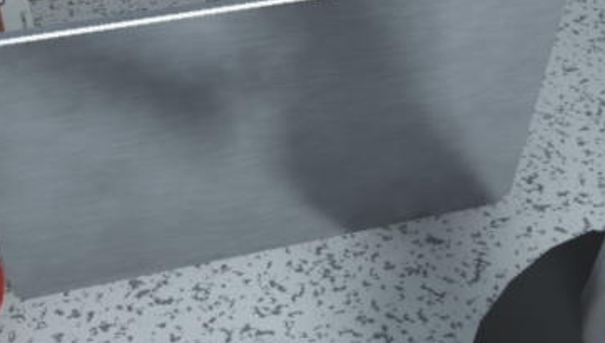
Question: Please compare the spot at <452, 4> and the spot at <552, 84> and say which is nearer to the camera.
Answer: The spot at <452, 4>.

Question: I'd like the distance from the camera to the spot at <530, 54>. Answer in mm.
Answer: Approximately 604 millimeters.

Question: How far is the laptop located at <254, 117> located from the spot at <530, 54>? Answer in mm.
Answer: Approximately 162 millimeters.

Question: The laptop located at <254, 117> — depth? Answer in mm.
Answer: Approximately 582 millimeters.

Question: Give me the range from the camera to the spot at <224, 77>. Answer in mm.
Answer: Approximately 552 millimeters.

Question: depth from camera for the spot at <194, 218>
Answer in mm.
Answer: Approximately 634 millimeters.

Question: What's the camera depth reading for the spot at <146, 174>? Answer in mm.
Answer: Approximately 593 millimeters.

